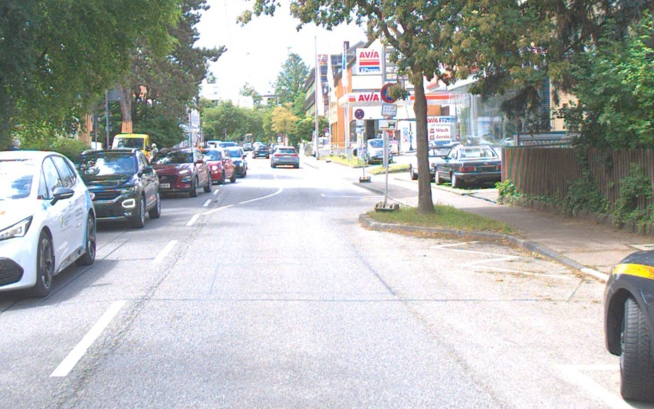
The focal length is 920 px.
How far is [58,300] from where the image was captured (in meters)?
9.28

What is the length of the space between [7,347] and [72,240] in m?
4.17

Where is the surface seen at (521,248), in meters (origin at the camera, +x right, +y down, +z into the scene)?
(2.95, 0.63, 14.19)

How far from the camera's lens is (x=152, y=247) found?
45.9 ft

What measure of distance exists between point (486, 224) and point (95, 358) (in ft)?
36.7

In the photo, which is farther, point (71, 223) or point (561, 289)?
point (71, 223)

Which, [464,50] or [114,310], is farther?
[464,50]

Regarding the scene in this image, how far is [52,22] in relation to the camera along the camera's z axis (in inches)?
1173

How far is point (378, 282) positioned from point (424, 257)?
2.47 metres

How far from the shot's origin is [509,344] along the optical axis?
7.36m

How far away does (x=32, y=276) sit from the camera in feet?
30.5

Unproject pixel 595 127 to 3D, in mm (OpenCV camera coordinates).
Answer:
(4927, -1355, 17033)

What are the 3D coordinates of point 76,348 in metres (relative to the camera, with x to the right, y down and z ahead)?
(-1.85, 1.01, 6.76)

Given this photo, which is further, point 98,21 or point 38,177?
point 98,21

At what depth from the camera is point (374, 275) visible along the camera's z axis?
10956 mm

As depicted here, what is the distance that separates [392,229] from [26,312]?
30.0 ft

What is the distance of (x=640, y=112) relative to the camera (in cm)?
1380

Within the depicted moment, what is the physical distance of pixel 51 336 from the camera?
7316 mm

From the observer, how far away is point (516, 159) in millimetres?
21948

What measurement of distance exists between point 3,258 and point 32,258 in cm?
29

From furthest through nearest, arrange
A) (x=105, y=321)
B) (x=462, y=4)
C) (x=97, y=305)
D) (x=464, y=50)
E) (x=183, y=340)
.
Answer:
(x=462, y=4)
(x=464, y=50)
(x=97, y=305)
(x=105, y=321)
(x=183, y=340)

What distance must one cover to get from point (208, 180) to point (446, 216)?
15.6 m

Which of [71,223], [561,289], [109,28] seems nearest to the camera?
[561,289]
